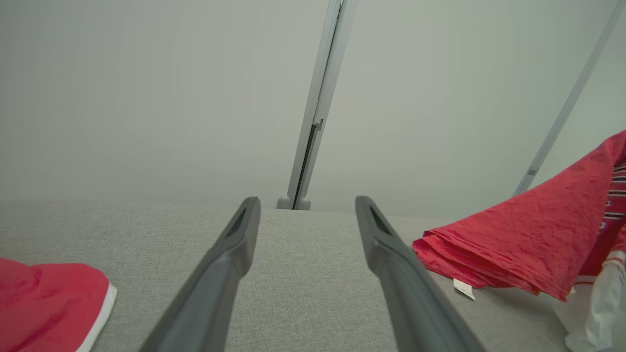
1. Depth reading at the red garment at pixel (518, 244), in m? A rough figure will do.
0.33 metres.
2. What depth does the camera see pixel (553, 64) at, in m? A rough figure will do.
Somewhere near 0.82 metres.
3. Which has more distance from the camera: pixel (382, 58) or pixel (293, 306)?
The more distant is pixel (382, 58).
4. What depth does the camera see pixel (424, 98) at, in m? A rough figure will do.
Roughly 0.75 metres from the viewpoint.
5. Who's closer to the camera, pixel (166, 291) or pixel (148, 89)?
Closer: pixel (166, 291)
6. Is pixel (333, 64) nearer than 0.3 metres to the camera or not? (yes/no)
no
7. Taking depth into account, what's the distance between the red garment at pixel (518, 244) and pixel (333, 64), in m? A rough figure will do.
Around 0.57 metres, point to point.
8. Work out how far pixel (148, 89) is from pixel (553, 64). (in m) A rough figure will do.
The distance is about 1.31 metres.
